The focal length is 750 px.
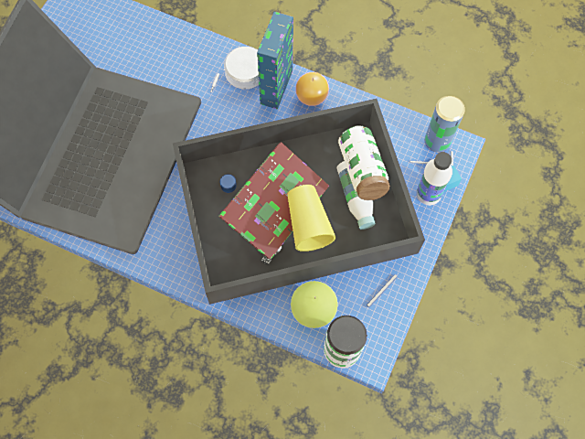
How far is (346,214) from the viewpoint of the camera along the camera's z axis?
4.712ft

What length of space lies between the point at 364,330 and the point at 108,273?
1182 mm

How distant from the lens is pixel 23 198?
1.420 meters

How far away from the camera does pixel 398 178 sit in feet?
4.552

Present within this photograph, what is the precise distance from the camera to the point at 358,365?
1332 millimetres

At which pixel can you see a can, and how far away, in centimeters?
(345,341), 122.4 centimeters

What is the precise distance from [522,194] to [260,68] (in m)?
1.212

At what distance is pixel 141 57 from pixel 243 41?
0.996 metres

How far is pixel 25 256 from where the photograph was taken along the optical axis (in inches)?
87.80

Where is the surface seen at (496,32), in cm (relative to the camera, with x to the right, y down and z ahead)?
(69.0, -63.1, 254.0)

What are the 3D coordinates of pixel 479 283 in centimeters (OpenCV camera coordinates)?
(54.9, 18.7, 221.0)

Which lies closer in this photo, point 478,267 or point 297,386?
point 297,386

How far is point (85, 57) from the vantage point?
4.980 ft

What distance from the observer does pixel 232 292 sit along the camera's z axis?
4.389 feet

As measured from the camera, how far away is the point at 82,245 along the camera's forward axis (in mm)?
1412

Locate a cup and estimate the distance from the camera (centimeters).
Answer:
(309, 219), 130.4 centimeters

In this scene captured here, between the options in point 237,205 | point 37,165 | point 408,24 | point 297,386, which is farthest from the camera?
point 408,24

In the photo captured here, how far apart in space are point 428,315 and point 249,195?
0.994 meters

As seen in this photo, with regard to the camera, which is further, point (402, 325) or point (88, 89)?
point (88, 89)
